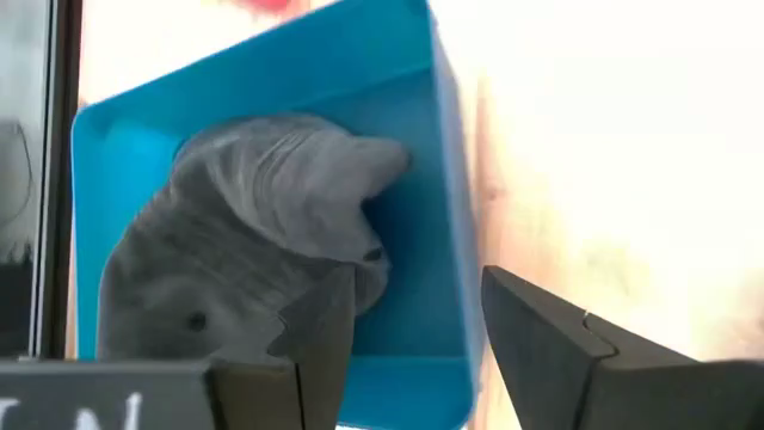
| the dark grey hat seen at 258,233 side-to-side offset (centimeters; count right as positive) | -7 |
| range to the dark grey hat seen at 258,233 (centimeters) | 18 |
